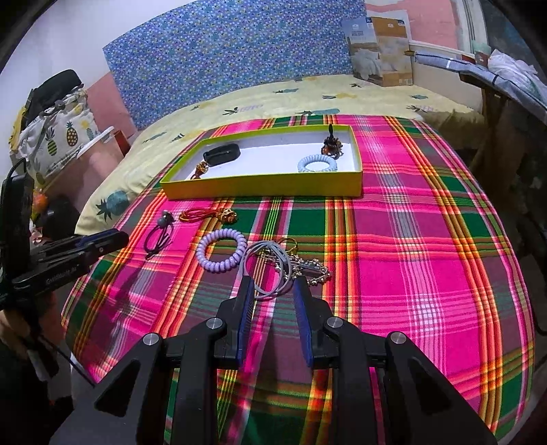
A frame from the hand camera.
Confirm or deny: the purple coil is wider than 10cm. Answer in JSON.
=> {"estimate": false}
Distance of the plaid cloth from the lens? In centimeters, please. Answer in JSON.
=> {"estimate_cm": 15.7}
